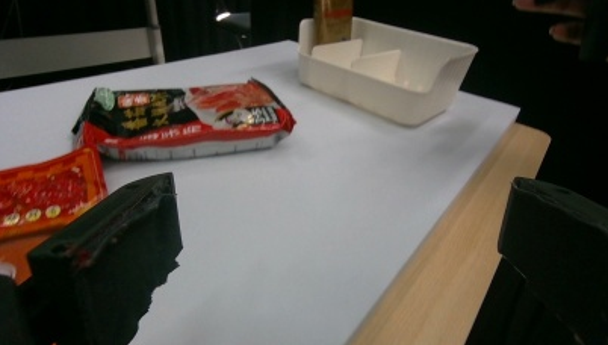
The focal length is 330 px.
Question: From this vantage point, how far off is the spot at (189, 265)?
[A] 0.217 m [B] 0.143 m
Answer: A

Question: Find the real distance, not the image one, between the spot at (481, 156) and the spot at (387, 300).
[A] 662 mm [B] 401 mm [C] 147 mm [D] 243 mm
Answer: D

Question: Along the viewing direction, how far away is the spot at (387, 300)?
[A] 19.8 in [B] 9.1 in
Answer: B

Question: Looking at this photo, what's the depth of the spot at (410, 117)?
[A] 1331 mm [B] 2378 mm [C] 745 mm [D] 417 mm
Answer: D

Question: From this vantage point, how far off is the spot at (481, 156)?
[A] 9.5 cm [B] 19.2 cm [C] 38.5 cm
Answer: C

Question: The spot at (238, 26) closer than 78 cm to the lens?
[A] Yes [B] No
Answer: B

